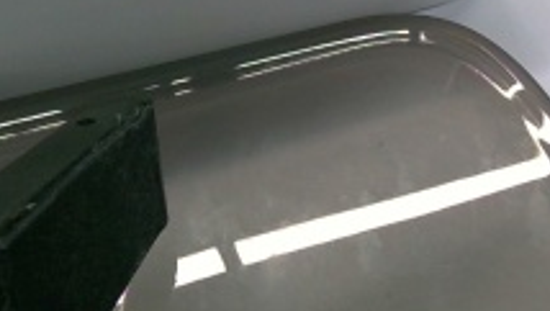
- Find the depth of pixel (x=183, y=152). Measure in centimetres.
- 12.9 centimetres
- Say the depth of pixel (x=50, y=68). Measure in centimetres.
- 12.5 centimetres
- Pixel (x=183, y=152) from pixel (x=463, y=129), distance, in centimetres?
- 6.8 centimetres
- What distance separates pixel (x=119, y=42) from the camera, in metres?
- 0.126 metres
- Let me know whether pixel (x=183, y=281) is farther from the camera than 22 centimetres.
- nope
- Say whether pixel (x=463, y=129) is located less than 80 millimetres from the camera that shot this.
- nope
